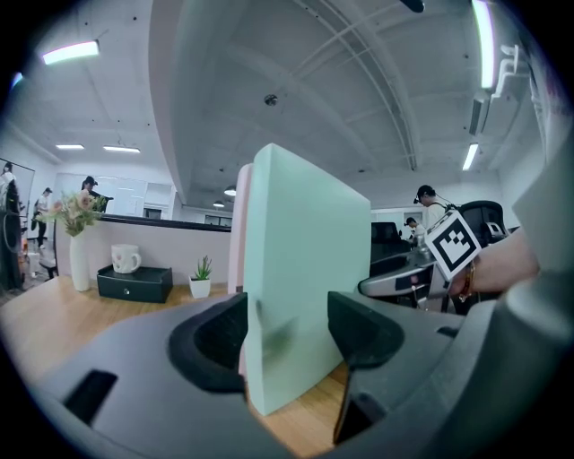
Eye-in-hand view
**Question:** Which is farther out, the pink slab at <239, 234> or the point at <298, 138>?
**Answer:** the point at <298, 138>

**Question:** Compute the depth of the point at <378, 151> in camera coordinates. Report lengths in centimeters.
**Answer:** 313.7 cm

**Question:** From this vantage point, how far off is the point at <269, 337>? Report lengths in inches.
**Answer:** 3.9 in

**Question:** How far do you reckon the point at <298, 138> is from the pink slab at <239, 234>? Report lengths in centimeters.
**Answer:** 382.4 cm

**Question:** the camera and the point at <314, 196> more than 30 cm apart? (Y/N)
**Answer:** N

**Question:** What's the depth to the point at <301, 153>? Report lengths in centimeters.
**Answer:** 378.9 cm

